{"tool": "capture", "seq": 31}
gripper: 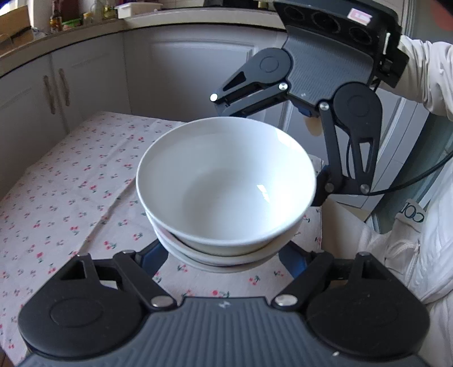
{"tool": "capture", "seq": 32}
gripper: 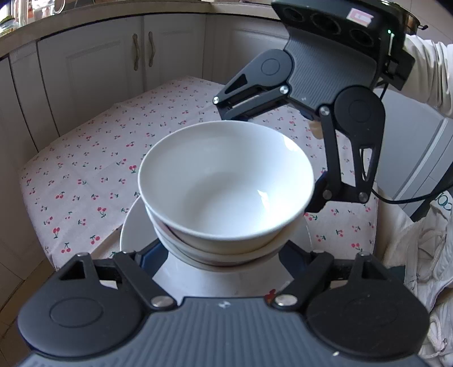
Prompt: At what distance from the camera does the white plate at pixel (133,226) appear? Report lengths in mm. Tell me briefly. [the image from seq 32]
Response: Looks like 195 mm.

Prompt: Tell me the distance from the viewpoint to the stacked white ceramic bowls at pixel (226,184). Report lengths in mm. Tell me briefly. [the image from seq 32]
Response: 167 mm or so.

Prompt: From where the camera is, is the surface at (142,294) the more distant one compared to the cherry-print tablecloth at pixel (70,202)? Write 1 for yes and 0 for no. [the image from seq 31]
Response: 0

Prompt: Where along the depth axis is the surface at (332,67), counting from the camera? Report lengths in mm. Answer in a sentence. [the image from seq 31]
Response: It's 135 mm away.

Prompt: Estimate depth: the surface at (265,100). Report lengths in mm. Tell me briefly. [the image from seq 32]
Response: Maybe 165 mm.

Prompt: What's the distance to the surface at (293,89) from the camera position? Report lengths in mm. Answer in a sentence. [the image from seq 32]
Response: The camera is 150 mm from the surface at (293,89).

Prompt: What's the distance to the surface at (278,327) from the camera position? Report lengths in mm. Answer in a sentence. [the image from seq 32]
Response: The depth is 47 mm.

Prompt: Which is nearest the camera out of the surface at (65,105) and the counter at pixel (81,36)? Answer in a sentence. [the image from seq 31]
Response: The counter at pixel (81,36) is closer to the camera.

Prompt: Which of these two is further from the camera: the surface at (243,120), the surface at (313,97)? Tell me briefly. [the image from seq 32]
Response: the surface at (243,120)

